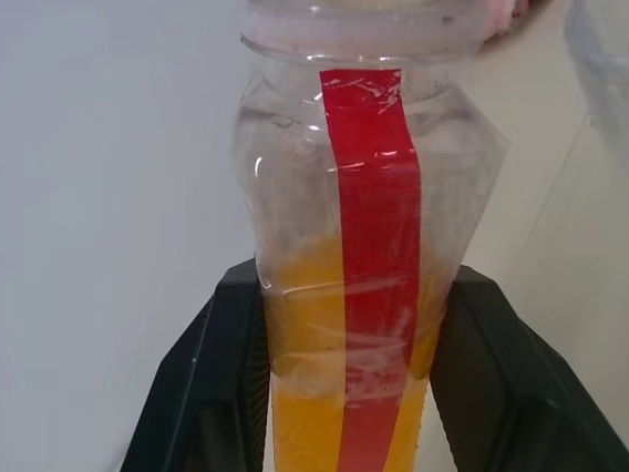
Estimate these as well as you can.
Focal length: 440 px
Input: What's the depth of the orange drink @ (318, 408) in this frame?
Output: Depth: 8.0 centimetres.
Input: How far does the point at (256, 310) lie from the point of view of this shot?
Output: It's 6.9 centimetres away.
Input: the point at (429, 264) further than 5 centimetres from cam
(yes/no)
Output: yes
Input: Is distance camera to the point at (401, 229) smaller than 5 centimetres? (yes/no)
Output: no
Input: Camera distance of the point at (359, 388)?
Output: About 7.7 centimetres.
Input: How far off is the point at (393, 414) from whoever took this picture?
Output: Approximately 8.1 centimetres.
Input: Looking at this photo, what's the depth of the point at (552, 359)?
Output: Maybe 6.5 centimetres.
